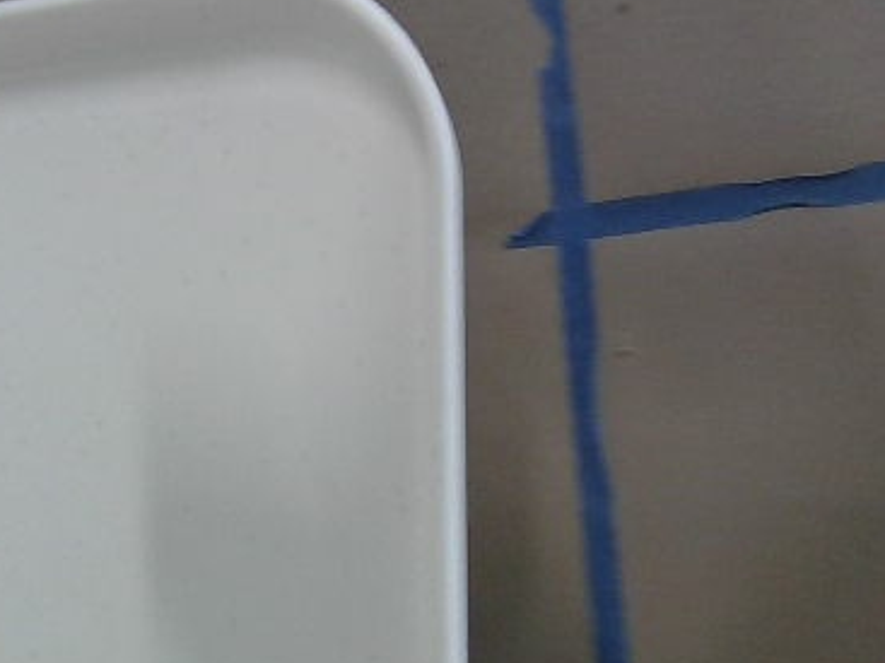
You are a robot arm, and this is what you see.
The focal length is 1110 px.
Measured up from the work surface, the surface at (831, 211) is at 0.0 cm.
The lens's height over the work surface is 31.4 cm.
